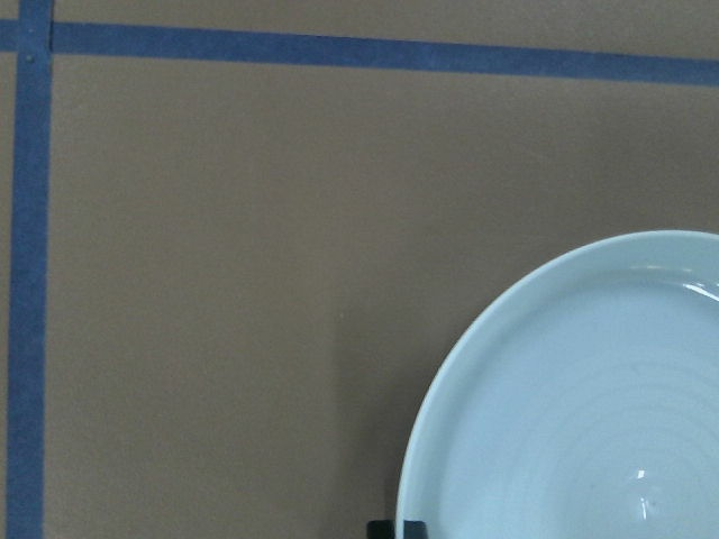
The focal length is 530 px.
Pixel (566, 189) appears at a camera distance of 191 millimeters.
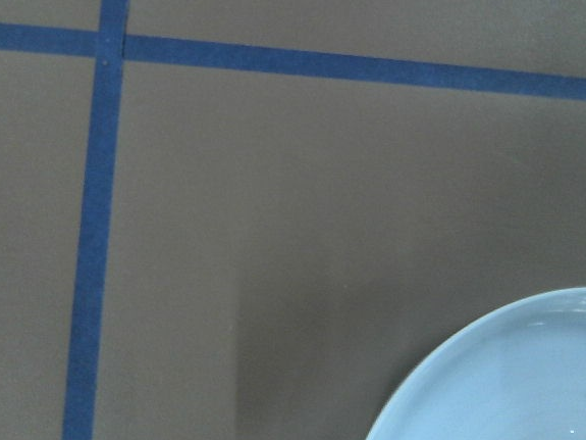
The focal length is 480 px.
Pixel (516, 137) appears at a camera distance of 194 millimeters.
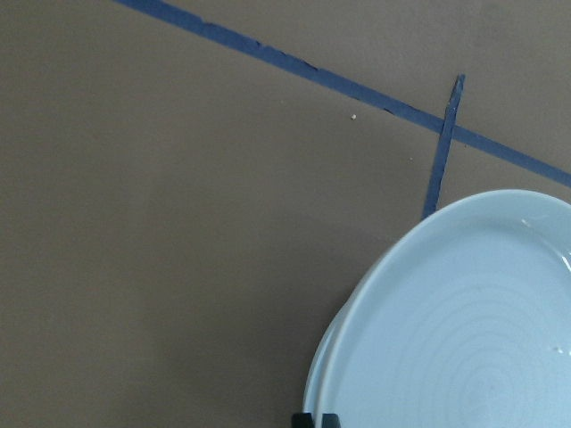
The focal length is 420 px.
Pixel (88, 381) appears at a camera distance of 208 millimeters.
